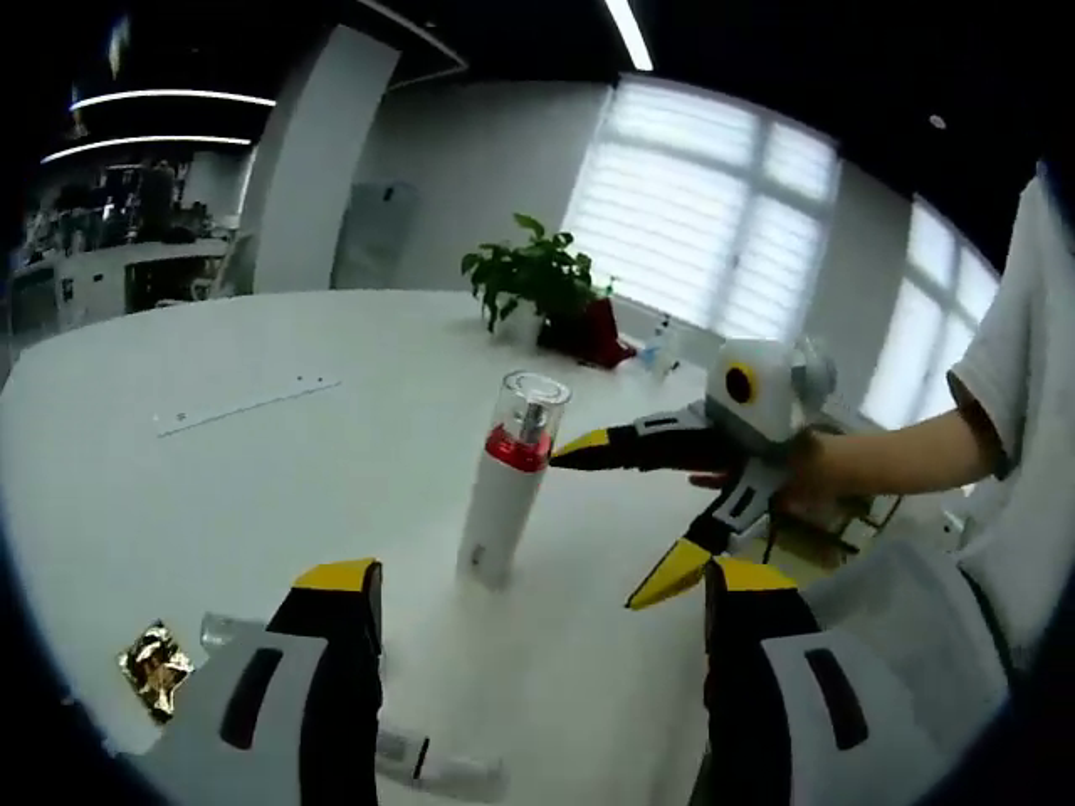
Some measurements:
From this photo, how wide is the bottle at (531, 402)? 4.0 centimetres.
Which one is farther, camera-wise: the bottle at (531, 402) or the plant at (540, 272)? The plant.
